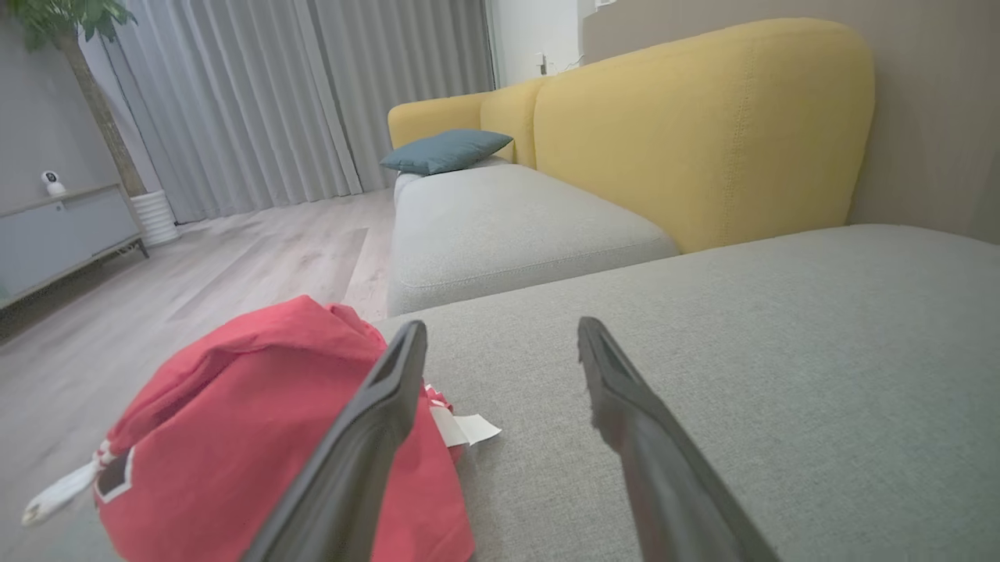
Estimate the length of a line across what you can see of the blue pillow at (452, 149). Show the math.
Actual size ≈ 64.2 cm
Edge pixels: (380, 164), (511, 138)
Size in pixels = √((511 - 380)² + (164 - 138)²) = 134 px
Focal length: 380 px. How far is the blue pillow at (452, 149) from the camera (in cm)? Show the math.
Depth = focal length × actual size / size in pixels = 380 × 64.2 / 134 = 182.1 cm
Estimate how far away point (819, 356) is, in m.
0.301
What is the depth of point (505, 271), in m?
0.670
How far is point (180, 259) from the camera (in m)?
2.263
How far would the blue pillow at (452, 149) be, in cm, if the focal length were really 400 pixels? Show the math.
Depth = focal length × actual size / size in pixels = 400 × 64.2 / 134 = 191.6 cm
